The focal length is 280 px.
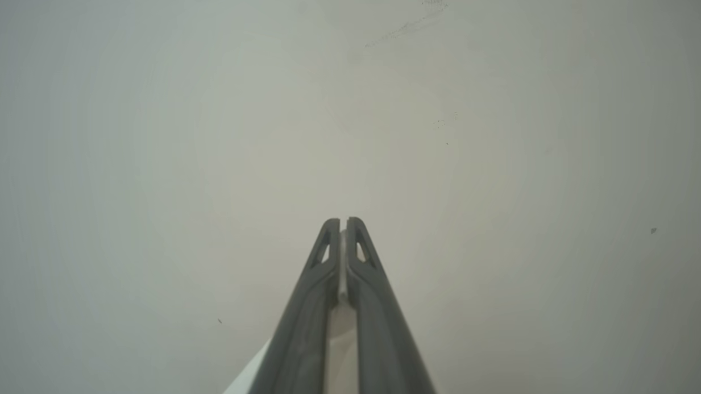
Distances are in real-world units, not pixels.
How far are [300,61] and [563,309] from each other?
42.9cm

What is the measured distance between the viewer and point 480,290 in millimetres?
343

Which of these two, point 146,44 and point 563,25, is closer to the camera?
point 563,25

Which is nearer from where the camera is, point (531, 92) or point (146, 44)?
point (531, 92)

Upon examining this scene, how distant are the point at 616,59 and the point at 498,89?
110 mm

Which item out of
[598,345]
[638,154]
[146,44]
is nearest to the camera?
[638,154]

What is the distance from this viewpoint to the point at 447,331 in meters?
0.366

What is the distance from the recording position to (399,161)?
1.103 ft

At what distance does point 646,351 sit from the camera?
28.3 centimetres

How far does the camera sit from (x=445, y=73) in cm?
30.6

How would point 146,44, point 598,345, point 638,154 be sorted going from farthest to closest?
1. point 146,44
2. point 598,345
3. point 638,154

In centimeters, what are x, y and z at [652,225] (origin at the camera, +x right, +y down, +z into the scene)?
(32.3, 2.9, 27.4)

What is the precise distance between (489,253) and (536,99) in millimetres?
179

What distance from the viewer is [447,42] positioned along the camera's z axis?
300 millimetres

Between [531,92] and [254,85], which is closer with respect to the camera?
[531,92]

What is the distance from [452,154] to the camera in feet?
1.052

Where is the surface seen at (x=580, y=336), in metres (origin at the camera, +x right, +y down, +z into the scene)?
(0.276, 0.167, 0.304)

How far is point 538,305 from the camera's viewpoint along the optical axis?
0.317 meters

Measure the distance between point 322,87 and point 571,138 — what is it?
0.279 meters

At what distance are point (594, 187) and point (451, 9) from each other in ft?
0.792

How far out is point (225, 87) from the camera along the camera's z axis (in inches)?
14.16

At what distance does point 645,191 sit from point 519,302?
0.177 meters

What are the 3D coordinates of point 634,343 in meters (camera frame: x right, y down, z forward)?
(0.332, 0.170, 0.287)
